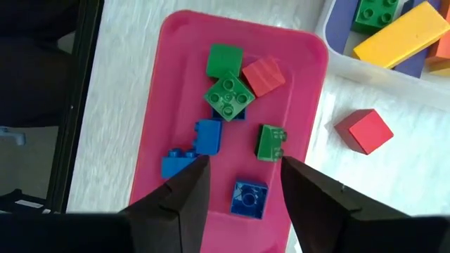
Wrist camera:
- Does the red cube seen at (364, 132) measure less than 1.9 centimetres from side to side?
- No.
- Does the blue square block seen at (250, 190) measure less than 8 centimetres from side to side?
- Yes.
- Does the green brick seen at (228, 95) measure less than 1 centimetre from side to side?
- No.
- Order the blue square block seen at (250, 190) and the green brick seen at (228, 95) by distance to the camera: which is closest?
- The green brick.
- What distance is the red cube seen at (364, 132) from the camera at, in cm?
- ~20.7 centimetres.
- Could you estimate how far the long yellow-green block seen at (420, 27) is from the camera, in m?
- ~0.182 metres.
